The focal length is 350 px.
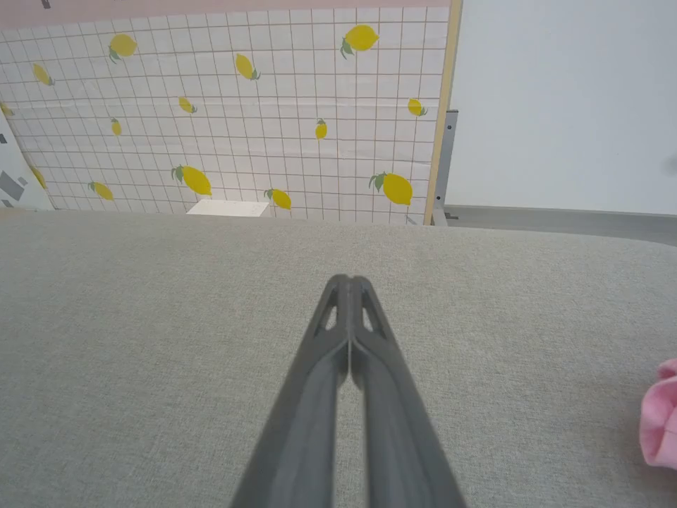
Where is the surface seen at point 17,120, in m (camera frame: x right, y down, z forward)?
(-0.901, -0.375, 0.930)

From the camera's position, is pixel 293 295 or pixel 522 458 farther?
pixel 293 295

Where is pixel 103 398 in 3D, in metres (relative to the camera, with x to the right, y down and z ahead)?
(-0.165, 0.102, 0.239)

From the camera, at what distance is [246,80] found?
0.785m

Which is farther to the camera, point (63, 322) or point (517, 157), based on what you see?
point (517, 157)

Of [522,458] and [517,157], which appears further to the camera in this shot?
[517,157]

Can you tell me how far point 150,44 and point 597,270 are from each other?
948 mm

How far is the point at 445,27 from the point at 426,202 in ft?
1.230

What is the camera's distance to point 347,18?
68.9cm

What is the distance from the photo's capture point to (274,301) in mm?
315

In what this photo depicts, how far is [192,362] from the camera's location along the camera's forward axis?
0.860 feet

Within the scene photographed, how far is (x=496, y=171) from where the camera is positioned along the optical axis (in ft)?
3.196

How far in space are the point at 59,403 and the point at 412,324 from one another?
10.56 inches

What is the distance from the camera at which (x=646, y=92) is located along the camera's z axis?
0.810 meters

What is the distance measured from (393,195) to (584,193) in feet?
1.826

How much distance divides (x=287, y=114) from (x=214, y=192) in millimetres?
313

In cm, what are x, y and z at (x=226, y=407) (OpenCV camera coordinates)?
(-7.5, 10.3, 23.2)

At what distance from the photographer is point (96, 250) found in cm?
40.1

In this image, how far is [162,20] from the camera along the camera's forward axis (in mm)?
740

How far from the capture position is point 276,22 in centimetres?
71.1

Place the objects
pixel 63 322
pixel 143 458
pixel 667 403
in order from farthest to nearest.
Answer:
pixel 63 322, pixel 143 458, pixel 667 403

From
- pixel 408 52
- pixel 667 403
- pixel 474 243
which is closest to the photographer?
pixel 667 403

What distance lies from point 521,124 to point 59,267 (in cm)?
100.1
